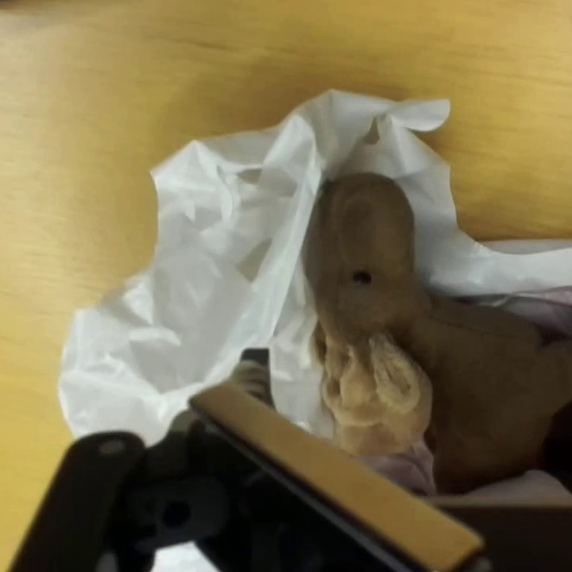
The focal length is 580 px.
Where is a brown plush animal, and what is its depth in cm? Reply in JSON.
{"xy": [444, 370], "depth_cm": 24.0}
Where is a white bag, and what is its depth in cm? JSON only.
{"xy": [218, 299], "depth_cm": 22.7}
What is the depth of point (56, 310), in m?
0.34
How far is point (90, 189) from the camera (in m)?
0.31
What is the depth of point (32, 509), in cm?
40.8
